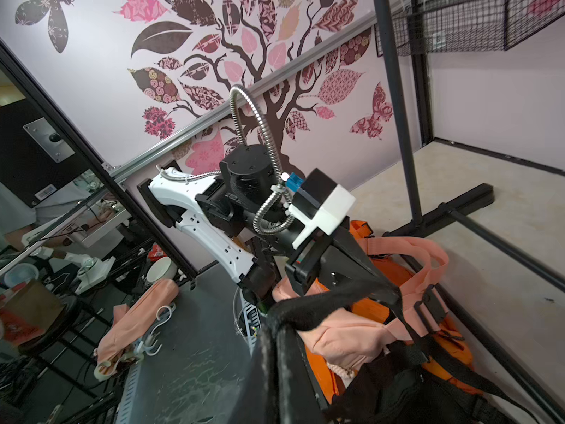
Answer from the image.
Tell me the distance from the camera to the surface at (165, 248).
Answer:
I'd estimate 80.6 centimeters.
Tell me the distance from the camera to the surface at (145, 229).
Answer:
I'd estimate 75.4 centimeters.
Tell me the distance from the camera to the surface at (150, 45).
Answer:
I'd estimate 58.0 centimeters.
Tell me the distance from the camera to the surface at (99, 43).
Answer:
I'd estimate 55.1 centimeters.
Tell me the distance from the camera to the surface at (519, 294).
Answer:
I'd estimate 45.0 centimeters.
